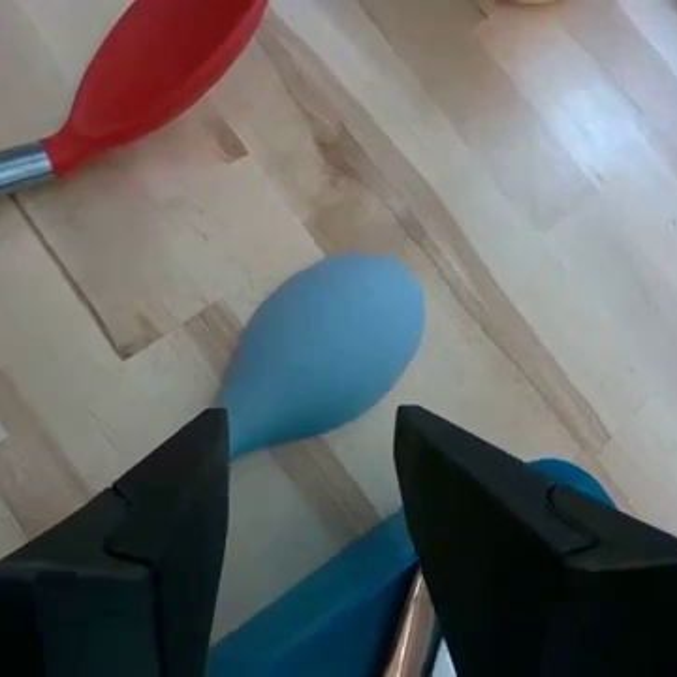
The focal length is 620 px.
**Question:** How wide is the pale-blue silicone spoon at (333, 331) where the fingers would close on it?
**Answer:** about 0.056 m

